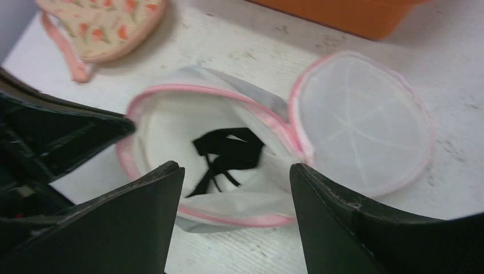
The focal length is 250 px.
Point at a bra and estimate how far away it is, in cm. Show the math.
Location: (228, 151)
Endpoints: (217, 130), (229, 180)
Size in pixels = sqrt((229 - 217)^2 + (180 - 130)^2) = 51 px
Actual size ≈ 5.3 cm
Distance from the camera = focal length * actual size / size in pixels = 250 * 5.3 / 51 = 26.0 cm
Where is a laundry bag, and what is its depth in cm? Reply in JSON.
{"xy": [165, 120], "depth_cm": 24.8}
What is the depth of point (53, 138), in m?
0.204
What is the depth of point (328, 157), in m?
0.266
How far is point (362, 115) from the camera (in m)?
0.274
